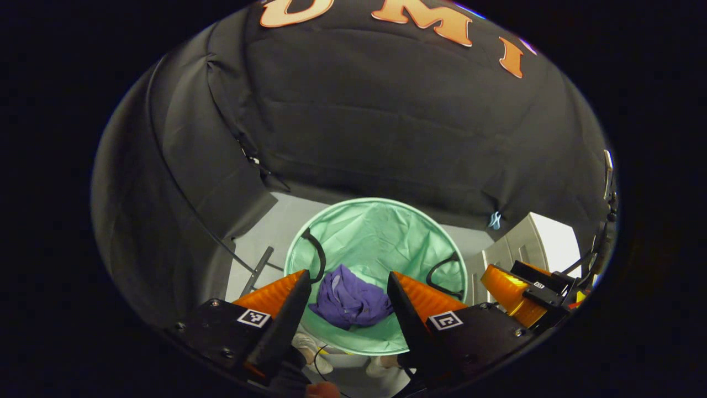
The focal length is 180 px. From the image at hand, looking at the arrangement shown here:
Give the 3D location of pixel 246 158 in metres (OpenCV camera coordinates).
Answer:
(-0.487, -0.224, 0.689)

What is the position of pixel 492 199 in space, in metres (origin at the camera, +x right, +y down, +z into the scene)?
(0.742, -0.012, 0.721)

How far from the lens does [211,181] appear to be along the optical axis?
1.745ft

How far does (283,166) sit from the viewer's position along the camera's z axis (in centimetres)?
76.4

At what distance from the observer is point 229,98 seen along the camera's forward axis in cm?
45.3

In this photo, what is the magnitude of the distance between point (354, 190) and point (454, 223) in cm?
61.6

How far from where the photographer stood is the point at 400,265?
46.9 centimetres

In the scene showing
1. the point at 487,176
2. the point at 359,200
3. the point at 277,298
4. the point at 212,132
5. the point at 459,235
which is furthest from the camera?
the point at 459,235

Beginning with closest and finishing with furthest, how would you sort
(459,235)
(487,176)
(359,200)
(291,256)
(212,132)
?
(291,256) → (359,200) → (212,132) → (487,176) → (459,235)

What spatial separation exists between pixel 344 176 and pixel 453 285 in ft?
2.057

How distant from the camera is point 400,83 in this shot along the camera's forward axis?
16.57 inches

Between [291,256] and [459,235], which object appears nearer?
[291,256]

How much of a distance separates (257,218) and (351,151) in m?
0.548

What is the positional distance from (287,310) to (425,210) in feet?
2.930

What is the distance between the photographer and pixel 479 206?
0.774 m

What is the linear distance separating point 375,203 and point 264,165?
644mm

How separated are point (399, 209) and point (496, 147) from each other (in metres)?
0.558

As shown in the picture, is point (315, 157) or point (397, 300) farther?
point (315, 157)

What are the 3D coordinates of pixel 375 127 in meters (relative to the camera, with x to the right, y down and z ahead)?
(0.081, -0.294, 0.568)

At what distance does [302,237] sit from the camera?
11.18 inches

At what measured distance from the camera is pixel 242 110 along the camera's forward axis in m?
0.534

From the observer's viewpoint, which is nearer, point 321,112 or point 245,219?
point 321,112

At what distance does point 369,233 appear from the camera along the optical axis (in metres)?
0.438
